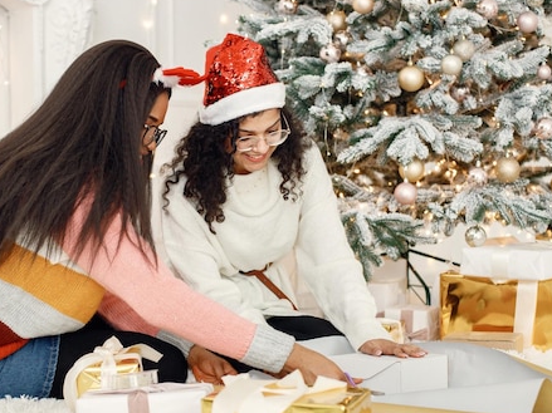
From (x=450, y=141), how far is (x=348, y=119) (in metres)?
0.33

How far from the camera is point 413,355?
182 centimetres

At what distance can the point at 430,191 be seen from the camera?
2916 millimetres

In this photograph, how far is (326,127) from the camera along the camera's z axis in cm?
286

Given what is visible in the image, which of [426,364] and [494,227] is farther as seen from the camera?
[494,227]

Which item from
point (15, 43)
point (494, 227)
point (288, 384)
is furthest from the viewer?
point (494, 227)

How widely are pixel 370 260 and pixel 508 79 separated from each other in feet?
2.32

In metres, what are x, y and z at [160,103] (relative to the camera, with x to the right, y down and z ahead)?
(-0.23, -0.20, 1.82)

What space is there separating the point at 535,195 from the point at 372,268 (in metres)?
0.57

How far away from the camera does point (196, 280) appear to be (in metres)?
2.11

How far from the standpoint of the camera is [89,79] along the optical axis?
5.75ft

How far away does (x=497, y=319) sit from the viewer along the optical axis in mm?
2621

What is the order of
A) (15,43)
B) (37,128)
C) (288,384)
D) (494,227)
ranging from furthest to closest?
(494,227), (15,43), (37,128), (288,384)

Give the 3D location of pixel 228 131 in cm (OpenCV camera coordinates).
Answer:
(-11, -18, 216)

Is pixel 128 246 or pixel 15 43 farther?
pixel 15 43

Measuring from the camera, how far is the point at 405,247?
9.45 feet

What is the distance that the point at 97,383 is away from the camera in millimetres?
1717

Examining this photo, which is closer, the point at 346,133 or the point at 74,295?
the point at 74,295

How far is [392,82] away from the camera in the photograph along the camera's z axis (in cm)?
287

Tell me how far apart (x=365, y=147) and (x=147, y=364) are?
113 centimetres

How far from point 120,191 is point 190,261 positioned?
0.48 metres

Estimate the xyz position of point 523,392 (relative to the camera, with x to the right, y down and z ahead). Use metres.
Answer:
(0.41, 0.31, 1.56)

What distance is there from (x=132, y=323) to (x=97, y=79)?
613 mm
